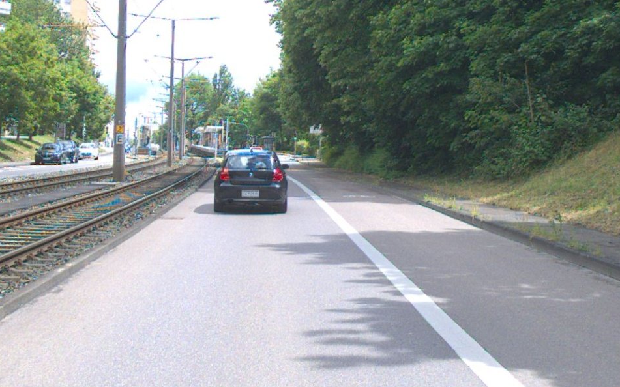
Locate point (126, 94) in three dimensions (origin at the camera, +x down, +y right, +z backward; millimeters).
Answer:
(-3831, -7411, -42337)

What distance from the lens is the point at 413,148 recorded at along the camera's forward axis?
48187 mm

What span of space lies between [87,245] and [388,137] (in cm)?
3356

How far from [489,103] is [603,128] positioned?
12.0 feet

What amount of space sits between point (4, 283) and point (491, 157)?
24.2 metres

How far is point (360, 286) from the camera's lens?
1187 cm

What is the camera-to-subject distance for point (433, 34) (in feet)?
125

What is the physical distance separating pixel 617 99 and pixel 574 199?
329 inches

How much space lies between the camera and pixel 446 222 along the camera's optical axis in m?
22.4

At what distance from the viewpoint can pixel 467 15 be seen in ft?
119

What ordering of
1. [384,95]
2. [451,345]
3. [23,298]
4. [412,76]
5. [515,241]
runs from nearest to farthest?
[451,345]
[23,298]
[515,241]
[412,76]
[384,95]

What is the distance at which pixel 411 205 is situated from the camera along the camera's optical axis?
28634 millimetres

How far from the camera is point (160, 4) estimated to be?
42441 mm

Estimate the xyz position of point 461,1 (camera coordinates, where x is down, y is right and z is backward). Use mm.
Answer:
(-6393, 5286, -36525)

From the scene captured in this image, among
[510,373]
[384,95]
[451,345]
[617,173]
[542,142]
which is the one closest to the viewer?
[510,373]

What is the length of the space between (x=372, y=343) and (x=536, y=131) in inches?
930

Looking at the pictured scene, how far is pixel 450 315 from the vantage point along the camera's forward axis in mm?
9912

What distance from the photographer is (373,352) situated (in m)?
8.09

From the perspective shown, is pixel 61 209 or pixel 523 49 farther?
pixel 523 49

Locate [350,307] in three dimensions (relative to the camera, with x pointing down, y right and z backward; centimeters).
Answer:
(106, 40, -1035)

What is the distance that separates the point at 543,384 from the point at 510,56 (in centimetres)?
2602

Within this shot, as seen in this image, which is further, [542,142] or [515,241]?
[542,142]

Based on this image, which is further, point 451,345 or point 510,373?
point 451,345
